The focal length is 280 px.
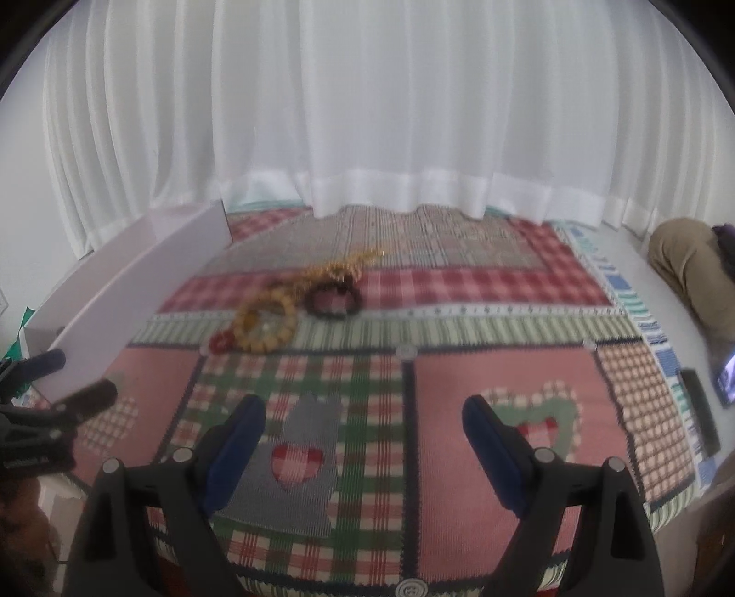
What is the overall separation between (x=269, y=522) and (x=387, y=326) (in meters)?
0.241

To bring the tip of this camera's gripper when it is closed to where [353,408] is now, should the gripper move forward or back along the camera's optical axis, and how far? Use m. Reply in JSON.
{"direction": "forward", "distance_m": 0.124}

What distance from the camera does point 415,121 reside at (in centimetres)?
44.6

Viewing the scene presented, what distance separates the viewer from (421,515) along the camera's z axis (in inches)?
6.86

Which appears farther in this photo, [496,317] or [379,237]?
[379,237]

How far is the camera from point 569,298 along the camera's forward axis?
34.5 cm

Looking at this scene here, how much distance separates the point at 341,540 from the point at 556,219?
0.742 meters

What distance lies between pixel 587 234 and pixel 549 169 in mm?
201

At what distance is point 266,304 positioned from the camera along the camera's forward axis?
35.7 centimetres

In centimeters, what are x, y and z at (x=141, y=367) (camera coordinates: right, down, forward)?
(-30.8, 7.0, 29.8)

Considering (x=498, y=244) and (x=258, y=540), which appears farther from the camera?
(x=498, y=244)

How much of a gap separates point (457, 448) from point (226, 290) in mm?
387

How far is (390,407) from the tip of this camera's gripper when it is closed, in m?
0.133

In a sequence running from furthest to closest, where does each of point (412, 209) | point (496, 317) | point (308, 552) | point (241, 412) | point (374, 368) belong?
point (412, 209) > point (496, 317) > point (374, 368) > point (308, 552) > point (241, 412)

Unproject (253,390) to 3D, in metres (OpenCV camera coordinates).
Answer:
(-0.114, 0.077, 0.273)

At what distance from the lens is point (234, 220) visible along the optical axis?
634 mm

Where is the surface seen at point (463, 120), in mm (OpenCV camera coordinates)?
(203, -400, 443)

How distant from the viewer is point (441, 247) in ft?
1.499

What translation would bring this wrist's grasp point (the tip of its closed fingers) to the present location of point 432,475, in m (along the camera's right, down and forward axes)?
(0.055, 0.093, 0.070)

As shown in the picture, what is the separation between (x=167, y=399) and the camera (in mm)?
262

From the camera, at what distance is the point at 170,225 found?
1.797ft

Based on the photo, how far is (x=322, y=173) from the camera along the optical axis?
517 millimetres

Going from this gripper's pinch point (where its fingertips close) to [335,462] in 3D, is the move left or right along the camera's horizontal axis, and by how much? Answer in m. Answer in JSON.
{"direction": "left", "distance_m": 0.025}

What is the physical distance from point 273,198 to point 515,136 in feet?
2.001

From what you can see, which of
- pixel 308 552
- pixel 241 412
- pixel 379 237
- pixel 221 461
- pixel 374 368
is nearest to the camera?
pixel 221 461

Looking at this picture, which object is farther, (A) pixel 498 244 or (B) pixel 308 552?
(A) pixel 498 244

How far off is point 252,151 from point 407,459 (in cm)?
74.9
